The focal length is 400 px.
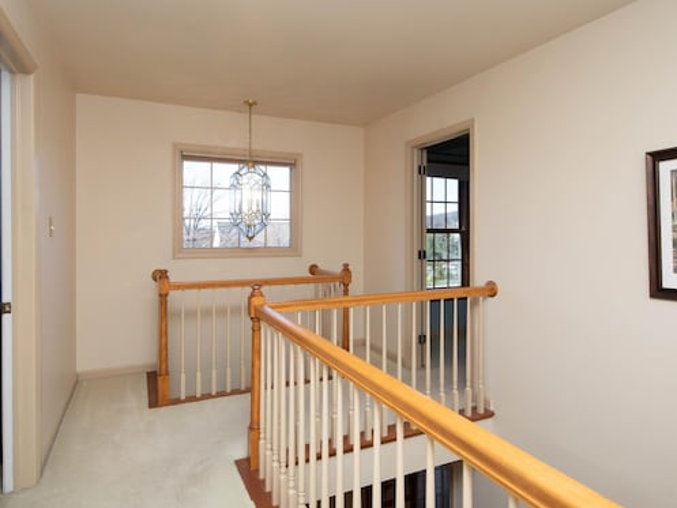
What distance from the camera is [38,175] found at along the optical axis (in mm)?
2078

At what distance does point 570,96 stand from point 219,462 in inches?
115

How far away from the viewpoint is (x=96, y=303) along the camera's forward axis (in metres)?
3.42

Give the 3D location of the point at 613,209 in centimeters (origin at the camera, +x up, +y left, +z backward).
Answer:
(25, -151, -226)

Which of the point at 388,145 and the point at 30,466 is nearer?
the point at 30,466

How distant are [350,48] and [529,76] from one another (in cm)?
120

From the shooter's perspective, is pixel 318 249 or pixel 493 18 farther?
pixel 318 249

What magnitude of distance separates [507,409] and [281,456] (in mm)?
1801

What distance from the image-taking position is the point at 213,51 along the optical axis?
2.62m

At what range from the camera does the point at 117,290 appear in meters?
3.50

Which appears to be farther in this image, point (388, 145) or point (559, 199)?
point (388, 145)

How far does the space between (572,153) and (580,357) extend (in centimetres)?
122

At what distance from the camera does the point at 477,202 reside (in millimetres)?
3102

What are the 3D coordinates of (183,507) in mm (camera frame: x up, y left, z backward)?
(-1162, 716, -1860)

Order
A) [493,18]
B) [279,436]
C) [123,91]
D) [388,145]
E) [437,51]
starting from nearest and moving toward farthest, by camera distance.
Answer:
[279,436], [493,18], [437,51], [123,91], [388,145]

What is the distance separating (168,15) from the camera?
218cm

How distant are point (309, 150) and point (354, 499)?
11.6ft

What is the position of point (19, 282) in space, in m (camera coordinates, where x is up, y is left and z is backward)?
(-0.14, 1.54, -1.90)

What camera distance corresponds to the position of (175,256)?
3.69 metres

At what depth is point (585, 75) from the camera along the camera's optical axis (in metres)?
2.37

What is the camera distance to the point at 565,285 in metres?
2.51

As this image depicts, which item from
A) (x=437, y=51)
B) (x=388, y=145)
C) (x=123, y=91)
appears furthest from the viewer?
(x=388, y=145)

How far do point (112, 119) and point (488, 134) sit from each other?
3.13 meters
